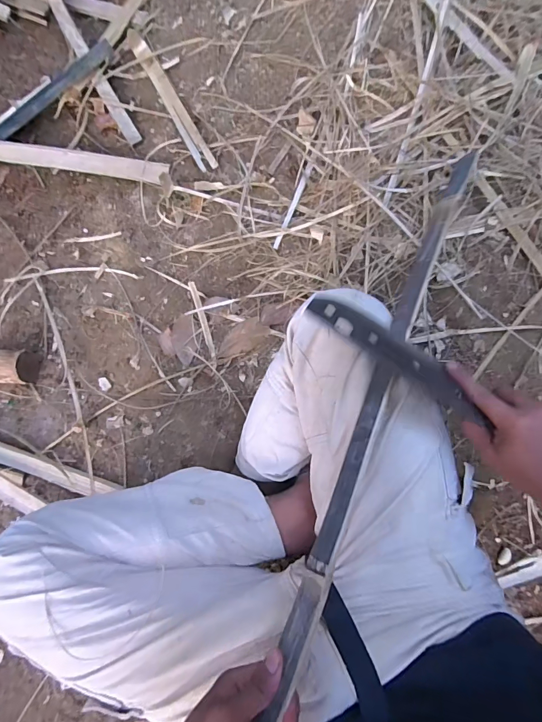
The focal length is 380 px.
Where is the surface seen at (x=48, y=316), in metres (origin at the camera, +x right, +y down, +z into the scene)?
(-0.424, -0.086, 0.719)

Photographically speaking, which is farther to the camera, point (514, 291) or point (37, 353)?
point (37, 353)

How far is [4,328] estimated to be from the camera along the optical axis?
728 mm

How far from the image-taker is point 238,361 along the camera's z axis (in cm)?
67.1

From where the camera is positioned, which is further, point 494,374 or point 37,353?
point 37,353

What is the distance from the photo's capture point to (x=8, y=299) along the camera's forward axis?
2.408 feet

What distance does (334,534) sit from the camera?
34.3 centimetres

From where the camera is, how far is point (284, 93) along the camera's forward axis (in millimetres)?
696

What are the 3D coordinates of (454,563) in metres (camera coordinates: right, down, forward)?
(0.182, 0.200, 0.372)

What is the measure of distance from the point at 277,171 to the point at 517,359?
1.722 ft

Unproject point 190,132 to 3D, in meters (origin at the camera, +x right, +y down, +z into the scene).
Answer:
(-0.153, -0.431, 0.711)

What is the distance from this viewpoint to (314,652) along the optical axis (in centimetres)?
34.2

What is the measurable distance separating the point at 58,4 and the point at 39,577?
1.00m

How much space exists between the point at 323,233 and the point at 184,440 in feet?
1.44

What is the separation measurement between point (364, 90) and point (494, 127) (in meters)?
0.23

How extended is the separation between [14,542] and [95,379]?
1.080 ft

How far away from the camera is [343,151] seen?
0.66 metres

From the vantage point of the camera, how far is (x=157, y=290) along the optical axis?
704 millimetres

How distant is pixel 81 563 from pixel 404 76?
0.88m

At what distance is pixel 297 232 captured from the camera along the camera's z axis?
2.148 ft

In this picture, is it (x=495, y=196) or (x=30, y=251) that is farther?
(x=30, y=251)
